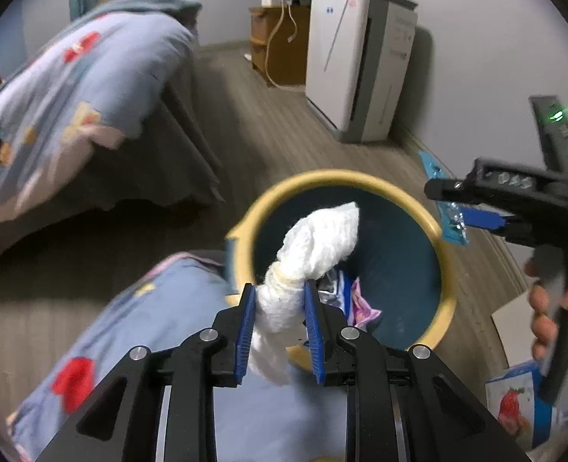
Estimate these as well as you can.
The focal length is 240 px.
The estimated depth of the spot at (x=456, y=97) from the camera is 52.0 centimetres.
The estimated depth of the spot at (x=248, y=42) from the camera is 212.9 centimetres.
The estimated depth of the spot at (x=86, y=163) from the camera is 31.1 centimetres.
